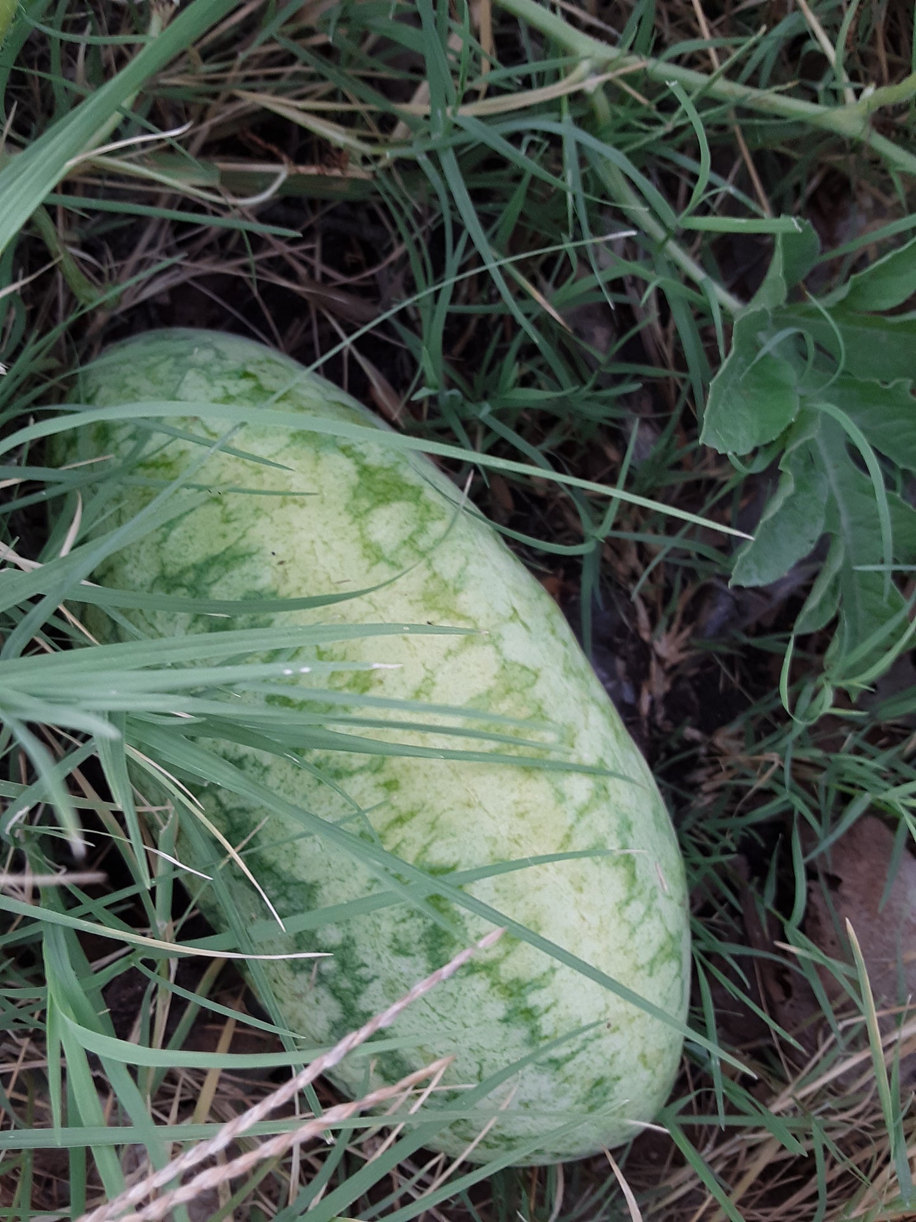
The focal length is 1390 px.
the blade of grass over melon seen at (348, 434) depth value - 30.5 centimetres
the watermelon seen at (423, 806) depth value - 35.0 centimetres
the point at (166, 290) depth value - 45.1 centimetres
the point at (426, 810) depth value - 35.0 centimetres
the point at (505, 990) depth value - 35.4 centimetres
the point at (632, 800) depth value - 37.4 centimetres
